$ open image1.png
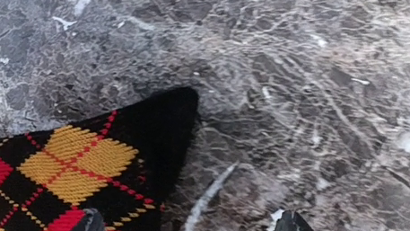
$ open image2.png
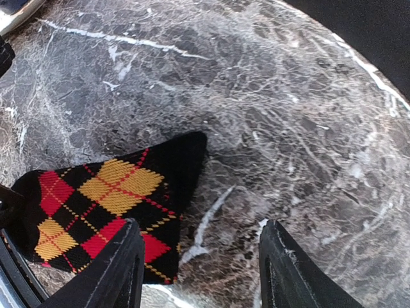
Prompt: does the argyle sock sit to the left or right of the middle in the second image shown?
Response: left

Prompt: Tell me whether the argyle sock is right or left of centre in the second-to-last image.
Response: left

